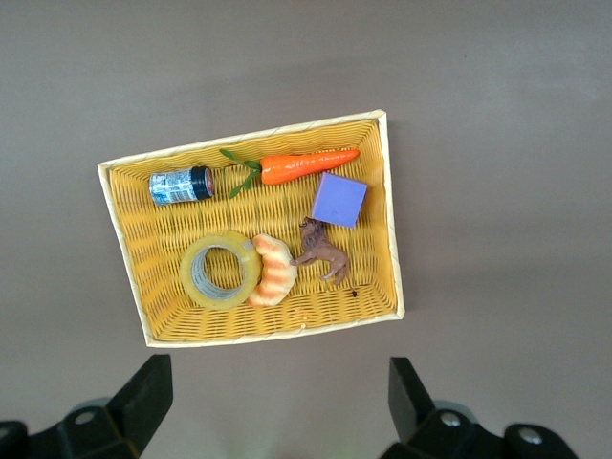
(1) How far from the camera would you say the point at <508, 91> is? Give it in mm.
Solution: roughly 525 mm
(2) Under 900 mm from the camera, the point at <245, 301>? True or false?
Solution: true
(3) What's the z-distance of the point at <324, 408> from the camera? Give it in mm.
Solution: roughly 638 mm
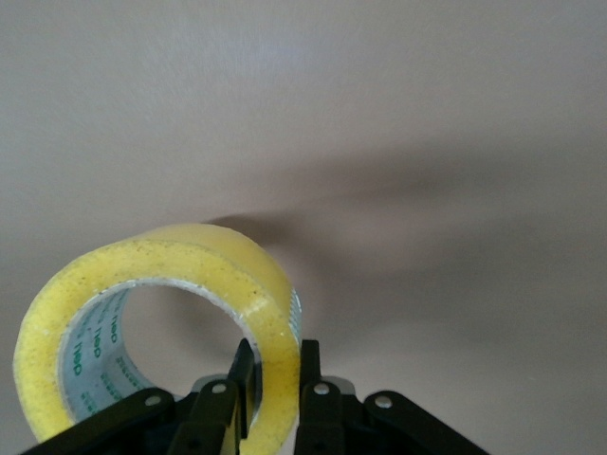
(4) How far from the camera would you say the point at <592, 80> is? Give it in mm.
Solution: roughly 194 mm
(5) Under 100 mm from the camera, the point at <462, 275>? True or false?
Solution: false
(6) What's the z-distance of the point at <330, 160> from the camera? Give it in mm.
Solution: roughly 214 mm
